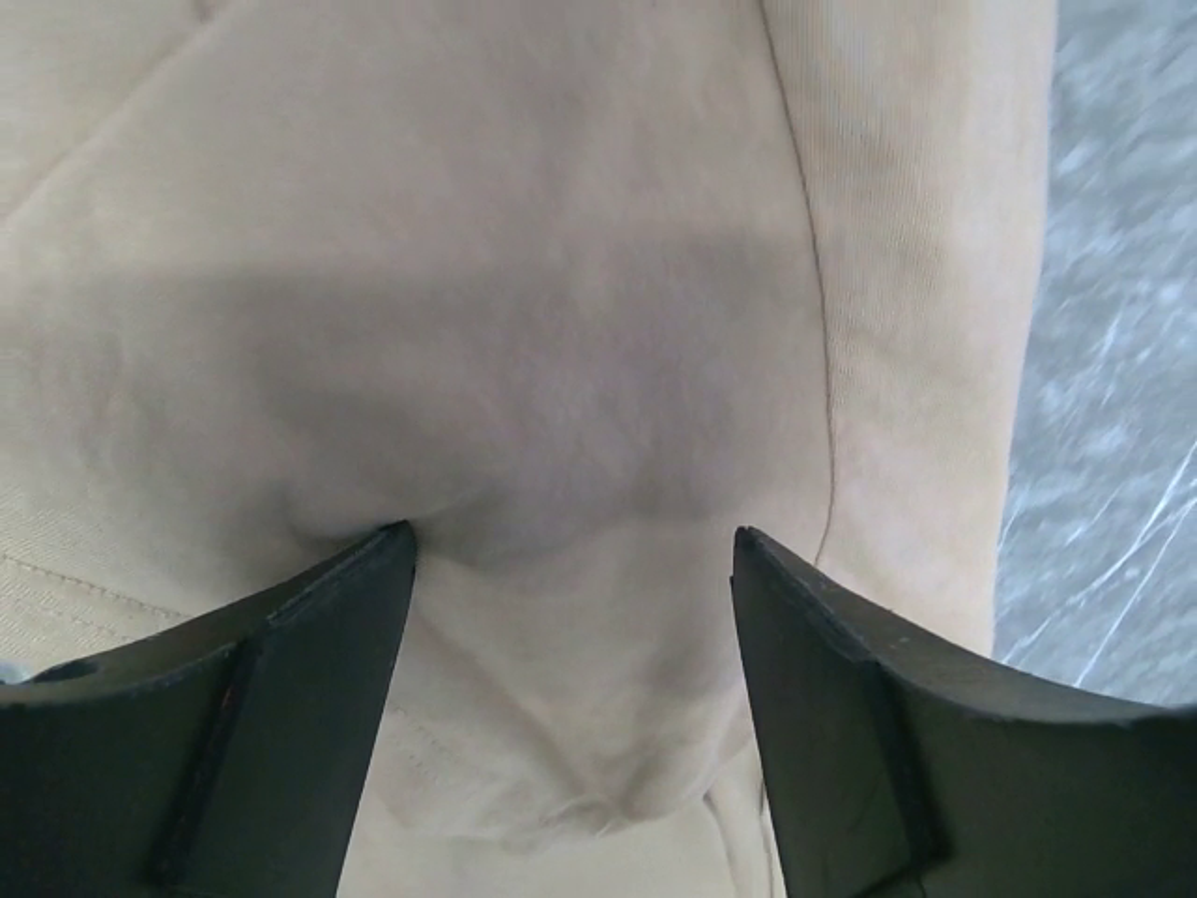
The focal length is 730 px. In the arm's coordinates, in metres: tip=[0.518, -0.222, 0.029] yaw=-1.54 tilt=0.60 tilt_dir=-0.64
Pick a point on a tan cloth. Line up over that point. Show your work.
Tan cloth: pixel (580, 289)
Where the gripper would land: (551, 519)
Error right in the picture ≈ 0.007 m
Error up in the picture ≈ 0.049 m
Picture right, in the arm's axes = (cos(yaw), sin(yaw)) = (cos(-1.54), sin(-1.54)) = (0.031, -1.000)
Picture up, in the arm's axes = (-sin(yaw), cos(yaw)) = (1.000, 0.031)
Move = error right × picture right + error up × picture up = 0.007 × (0.031, -1.000) + 0.049 × (1.000, 0.031) = (0.049, -0.005) m
Goal = tip + move = (0.518, -0.222) + (0.049, -0.005) = (0.567, -0.227) m
Distance to move = √(0.049² + (-0.005)²) = 0.049 m
Lined up to begin with (within 0.02 m)? 0.049 ≥ 0.02, so no
